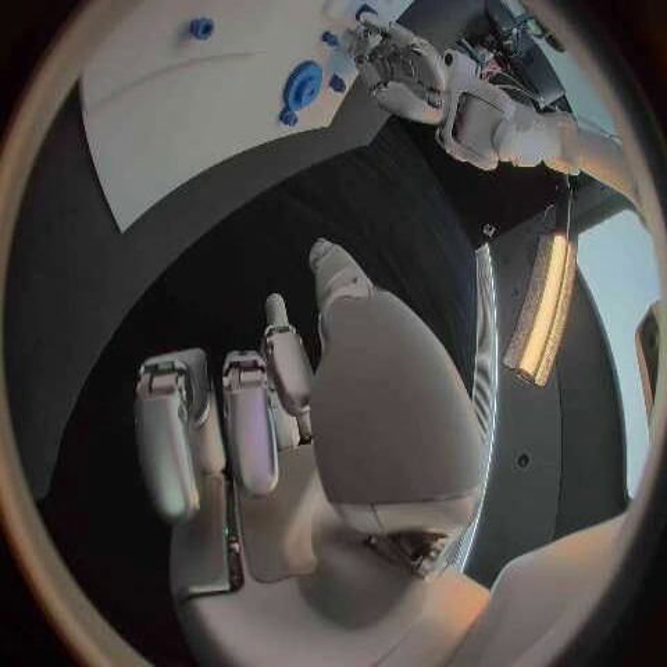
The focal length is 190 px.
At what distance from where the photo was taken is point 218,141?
145 mm
